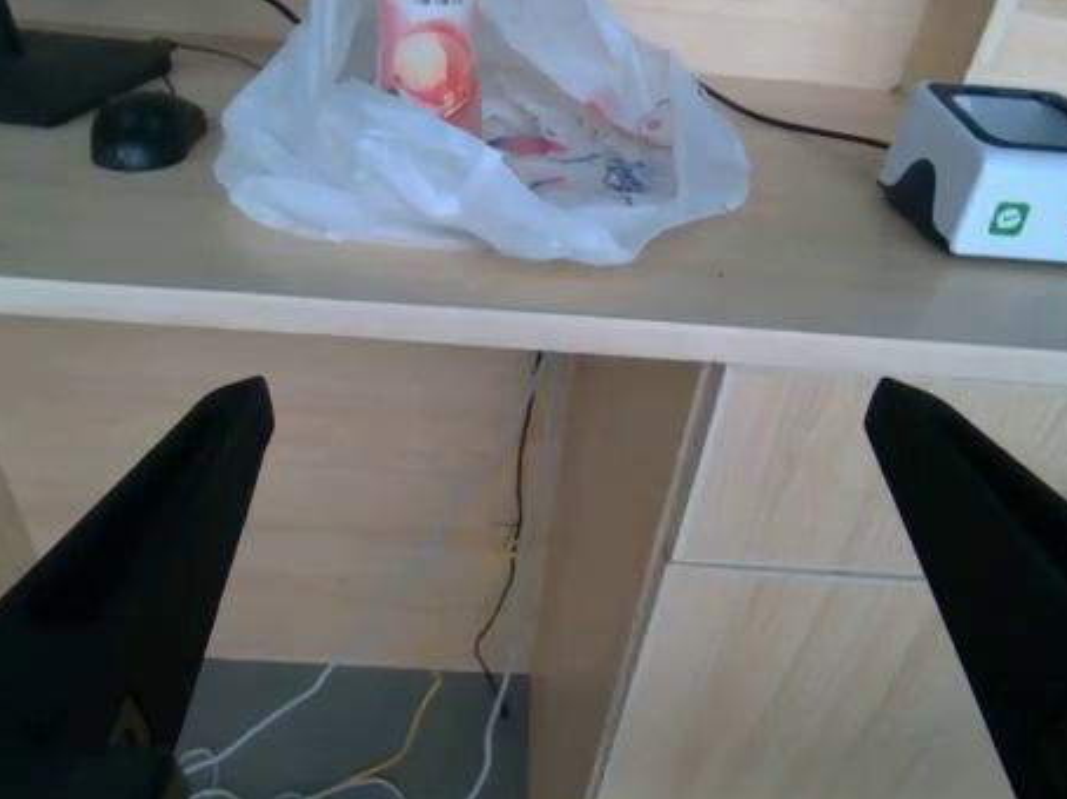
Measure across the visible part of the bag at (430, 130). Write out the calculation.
Real size ~ 30.2 cm
Edges: (224, 130), (734, 130)
Apparent size = 734 - 224 = 510 px
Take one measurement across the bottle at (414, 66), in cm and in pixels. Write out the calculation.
Real size ~ 5.5 cm
Edges: (379, 66), (478, 66)
Apparent size = 478 - 379 = 99 px
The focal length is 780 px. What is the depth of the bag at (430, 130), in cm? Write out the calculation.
Depth = focal length * real size / apparent size = 780 * 30.2 / 510 = 46.2 cm
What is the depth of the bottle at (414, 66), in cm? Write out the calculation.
Depth = focal length * real size / apparent size = 780 * 5.5 / 99 = 43.3 cm
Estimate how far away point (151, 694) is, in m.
0.087
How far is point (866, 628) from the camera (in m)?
0.473
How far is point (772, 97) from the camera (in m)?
0.693
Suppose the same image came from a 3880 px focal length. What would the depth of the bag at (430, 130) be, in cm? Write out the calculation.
Depth = focal length * real size / apparent size = 3880 * 30.2 / 510 = 229.8 cm
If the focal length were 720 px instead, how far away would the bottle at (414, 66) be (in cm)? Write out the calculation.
Depth = focal length * real size / apparent size = 720 * 5.5 / 99 = 40.0 cm
